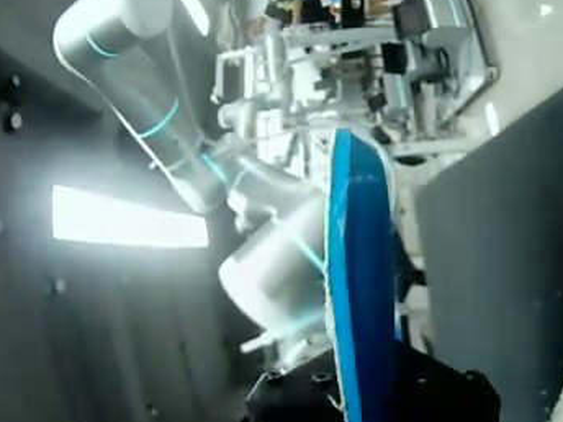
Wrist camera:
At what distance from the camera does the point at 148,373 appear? ~3.16 metres
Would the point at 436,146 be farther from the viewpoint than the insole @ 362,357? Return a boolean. True
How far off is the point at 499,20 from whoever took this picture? ~1.25 metres
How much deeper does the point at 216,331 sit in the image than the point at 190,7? ~1.55 metres
